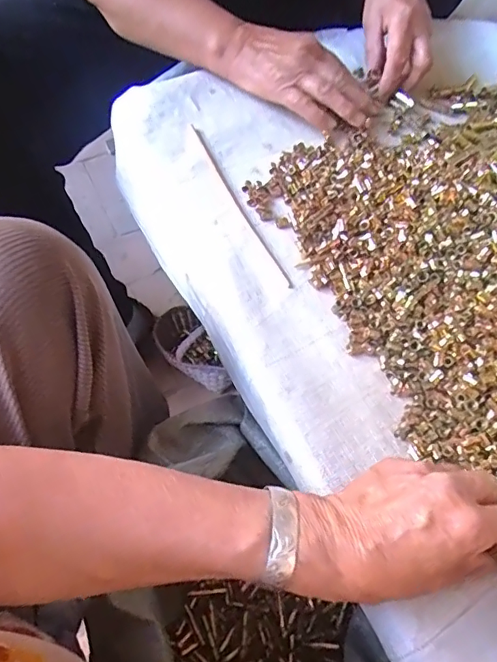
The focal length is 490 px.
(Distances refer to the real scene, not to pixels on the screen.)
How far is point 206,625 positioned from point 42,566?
1.107 ft

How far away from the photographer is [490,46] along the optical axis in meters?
0.642

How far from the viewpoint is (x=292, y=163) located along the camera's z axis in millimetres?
505

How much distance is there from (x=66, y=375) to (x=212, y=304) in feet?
0.466

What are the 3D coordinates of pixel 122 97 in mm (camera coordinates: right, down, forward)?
(-136, -253, 534)

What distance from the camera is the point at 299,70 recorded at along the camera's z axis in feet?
1.666

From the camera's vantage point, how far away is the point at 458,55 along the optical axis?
64.0 cm

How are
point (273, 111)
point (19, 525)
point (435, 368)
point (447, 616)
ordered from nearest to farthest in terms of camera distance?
point (19, 525) < point (447, 616) < point (435, 368) < point (273, 111)

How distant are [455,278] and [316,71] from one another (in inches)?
10.49

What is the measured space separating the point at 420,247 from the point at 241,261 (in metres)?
0.155

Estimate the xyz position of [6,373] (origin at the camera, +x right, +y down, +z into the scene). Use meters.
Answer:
(-0.150, 0.026, 0.305)

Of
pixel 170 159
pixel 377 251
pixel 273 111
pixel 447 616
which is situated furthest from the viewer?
pixel 273 111

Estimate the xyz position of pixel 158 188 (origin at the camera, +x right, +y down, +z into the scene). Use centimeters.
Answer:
(-9.3, -14.6, 50.6)

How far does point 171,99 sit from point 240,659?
1.928ft

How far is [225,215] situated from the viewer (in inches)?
18.29

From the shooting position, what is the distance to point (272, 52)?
1.703ft

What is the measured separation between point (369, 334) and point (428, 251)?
9.0 centimetres

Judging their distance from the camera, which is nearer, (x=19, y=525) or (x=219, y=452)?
(x=19, y=525)

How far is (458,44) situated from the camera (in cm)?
65.3

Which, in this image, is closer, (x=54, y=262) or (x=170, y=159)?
(x=54, y=262)

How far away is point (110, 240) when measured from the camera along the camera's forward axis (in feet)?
3.290

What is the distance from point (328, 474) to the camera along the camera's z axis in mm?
351

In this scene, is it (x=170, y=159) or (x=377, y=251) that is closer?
(x=377, y=251)
